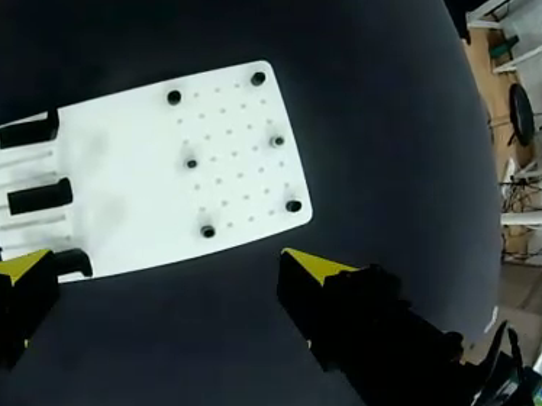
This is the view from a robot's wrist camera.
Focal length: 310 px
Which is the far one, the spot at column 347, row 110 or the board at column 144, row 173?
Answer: spot at column 347, row 110
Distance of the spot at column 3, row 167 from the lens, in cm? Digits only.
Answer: 20.1
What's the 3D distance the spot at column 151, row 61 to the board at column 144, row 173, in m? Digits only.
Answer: 0.107
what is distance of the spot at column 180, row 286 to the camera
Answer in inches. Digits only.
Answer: 10.4
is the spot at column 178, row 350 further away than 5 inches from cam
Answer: Yes.
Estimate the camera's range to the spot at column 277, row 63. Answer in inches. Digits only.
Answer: 11.2
